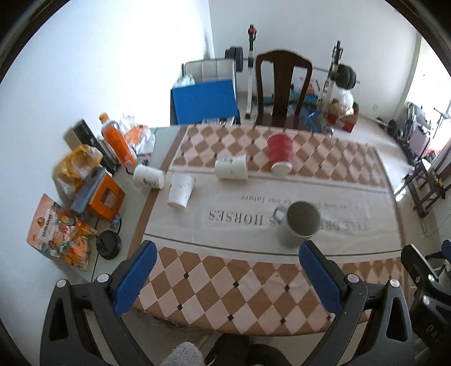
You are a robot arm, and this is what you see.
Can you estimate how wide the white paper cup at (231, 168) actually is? approximately 6.5 cm
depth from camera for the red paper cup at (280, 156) approximately 48.4 cm
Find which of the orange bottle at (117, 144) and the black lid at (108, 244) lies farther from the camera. the orange bottle
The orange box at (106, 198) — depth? approximately 43.3 cm
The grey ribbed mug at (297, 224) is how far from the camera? approximately 38.8 cm
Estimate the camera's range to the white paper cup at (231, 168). approximately 48.1 cm
